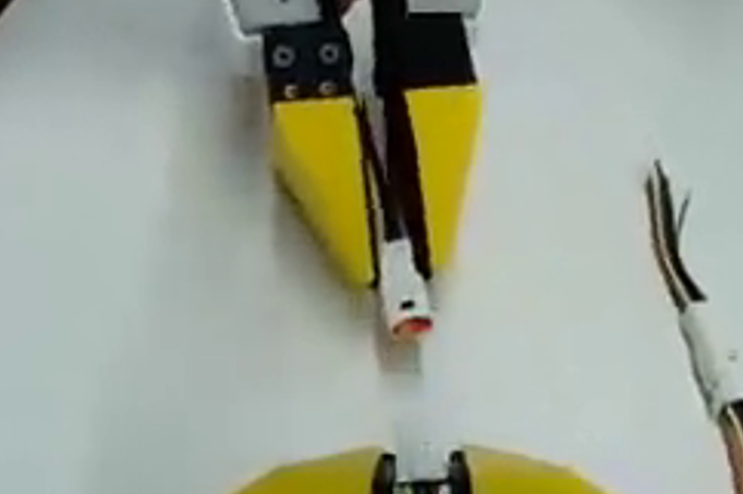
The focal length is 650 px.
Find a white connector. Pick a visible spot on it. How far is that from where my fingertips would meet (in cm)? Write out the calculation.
Where the fingertips would meet: pixel (460, 434), depth ≈ 12.8 cm
White connector: pixel (400, 289), depth ≈ 15.9 cm
Ahead = object depth - fingertip depth = 15.9 - 12.8 = 3.1 cm
Right of the fingertips ≈ -1.3 cm
Down from the fingertips ≈ -2.6 cm
Total distance = √(ahead² + right² + down²) = √(3.1² + (-1.3)² + (-2.6)²) = 4.2 cm
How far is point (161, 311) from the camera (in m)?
0.170
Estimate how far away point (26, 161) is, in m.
0.211
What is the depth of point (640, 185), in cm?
22.8
